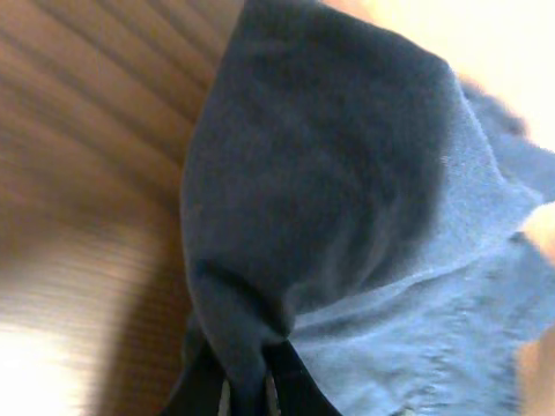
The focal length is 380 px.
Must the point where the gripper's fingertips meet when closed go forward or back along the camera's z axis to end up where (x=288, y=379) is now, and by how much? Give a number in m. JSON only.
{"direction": "back", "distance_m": 0.031}

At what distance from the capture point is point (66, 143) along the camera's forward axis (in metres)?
0.098

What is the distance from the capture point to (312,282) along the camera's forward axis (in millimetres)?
127

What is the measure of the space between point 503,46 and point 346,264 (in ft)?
0.537

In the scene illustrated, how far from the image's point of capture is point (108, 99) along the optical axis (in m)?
0.103

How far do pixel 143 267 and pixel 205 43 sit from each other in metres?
0.074

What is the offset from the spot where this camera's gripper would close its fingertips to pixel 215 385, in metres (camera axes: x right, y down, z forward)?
(-0.001, -0.004, -0.033)

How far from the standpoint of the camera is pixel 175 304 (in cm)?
12.7

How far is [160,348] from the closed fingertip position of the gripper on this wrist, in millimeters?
48

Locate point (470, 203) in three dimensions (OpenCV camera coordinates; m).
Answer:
(0.087, -0.002, 0.177)

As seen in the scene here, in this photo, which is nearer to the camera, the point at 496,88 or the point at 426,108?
the point at 426,108

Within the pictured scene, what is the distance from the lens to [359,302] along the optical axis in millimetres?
144

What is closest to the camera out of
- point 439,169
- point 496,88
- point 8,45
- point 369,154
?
point 8,45

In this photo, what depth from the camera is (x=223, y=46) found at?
0.119 meters

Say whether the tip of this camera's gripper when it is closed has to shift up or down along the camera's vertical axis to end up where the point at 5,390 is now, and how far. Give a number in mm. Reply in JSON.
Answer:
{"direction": "down", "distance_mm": 18}

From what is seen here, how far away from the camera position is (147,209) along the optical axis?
0.115m

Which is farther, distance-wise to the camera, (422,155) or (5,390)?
(422,155)

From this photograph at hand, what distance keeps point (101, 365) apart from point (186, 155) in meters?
0.073

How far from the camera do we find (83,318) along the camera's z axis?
0.110 meters

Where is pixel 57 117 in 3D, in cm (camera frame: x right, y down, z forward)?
(-5.9, -2.4, 9.6)

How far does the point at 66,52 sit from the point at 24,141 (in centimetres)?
2.6

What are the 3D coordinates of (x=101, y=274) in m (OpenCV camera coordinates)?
(-0.054, 0.020, 0.110)

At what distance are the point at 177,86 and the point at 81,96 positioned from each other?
1.11 inches

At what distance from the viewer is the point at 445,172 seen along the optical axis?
0.161 metres

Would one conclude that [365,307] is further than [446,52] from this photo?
No

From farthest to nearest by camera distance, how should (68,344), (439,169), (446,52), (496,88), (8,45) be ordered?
(496,88), (446,52), (439,169), (68,344), (8,45)
